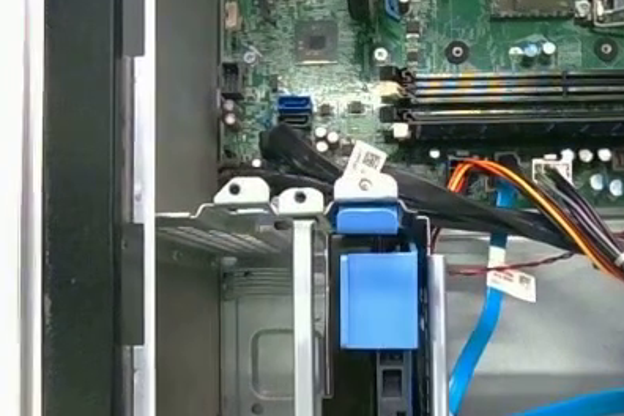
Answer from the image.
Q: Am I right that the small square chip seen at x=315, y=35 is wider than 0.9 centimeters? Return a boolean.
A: True
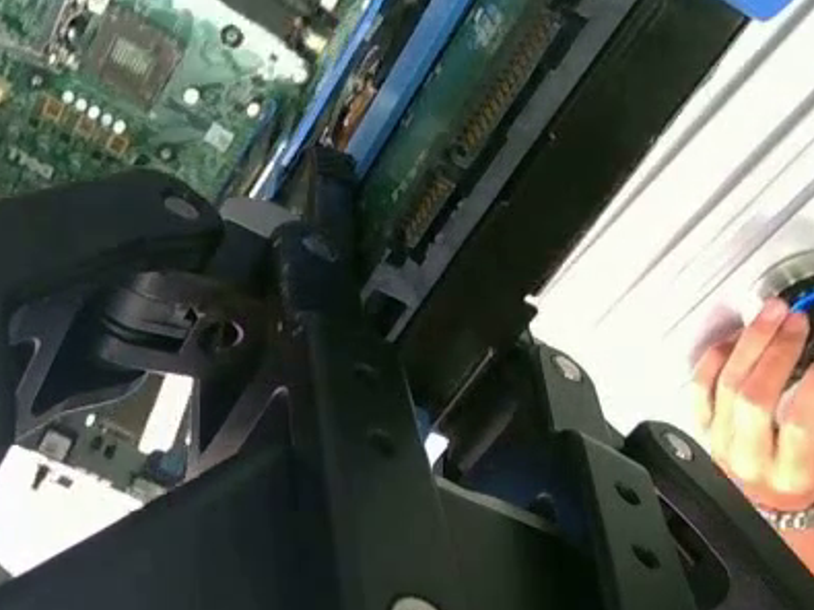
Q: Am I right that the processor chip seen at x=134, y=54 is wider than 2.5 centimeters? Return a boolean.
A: True
